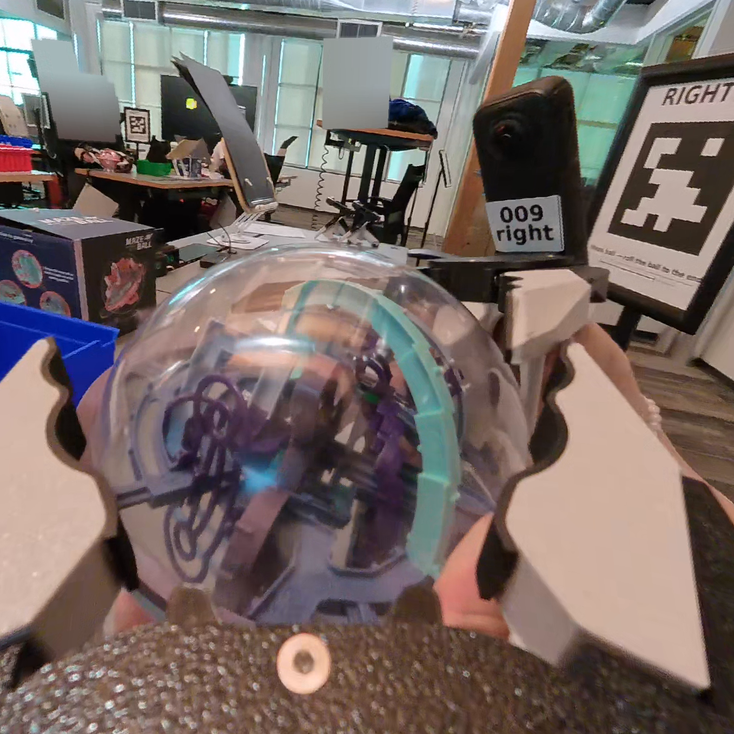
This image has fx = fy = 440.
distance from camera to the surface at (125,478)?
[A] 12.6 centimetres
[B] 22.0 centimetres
A
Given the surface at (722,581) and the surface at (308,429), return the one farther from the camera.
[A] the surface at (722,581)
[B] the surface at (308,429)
B
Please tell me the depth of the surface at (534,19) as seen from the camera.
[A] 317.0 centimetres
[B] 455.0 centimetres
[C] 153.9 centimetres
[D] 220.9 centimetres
B
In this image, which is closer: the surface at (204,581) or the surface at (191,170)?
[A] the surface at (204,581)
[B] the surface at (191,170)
A
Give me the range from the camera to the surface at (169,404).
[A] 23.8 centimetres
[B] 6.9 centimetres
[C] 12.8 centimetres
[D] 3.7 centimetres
C
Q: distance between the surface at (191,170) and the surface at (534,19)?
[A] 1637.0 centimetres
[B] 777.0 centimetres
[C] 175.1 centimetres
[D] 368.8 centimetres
D
